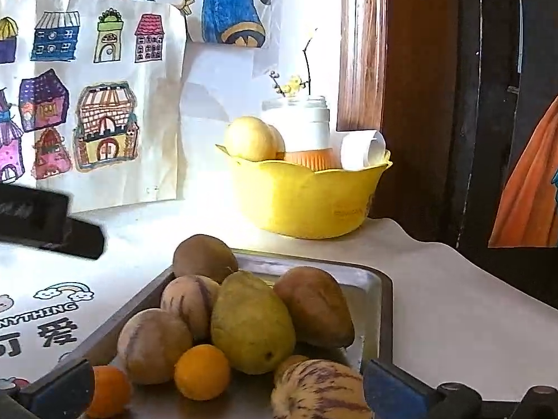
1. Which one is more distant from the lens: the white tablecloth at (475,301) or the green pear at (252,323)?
the white tablecloth
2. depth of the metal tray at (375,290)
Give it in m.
0.354 meters
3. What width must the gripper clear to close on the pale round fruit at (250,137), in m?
0.054 meters
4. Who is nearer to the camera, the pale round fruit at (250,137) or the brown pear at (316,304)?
the brown pear
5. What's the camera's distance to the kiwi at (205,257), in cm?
34.8 centimeters
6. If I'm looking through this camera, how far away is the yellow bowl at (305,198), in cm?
43.2 centimeters
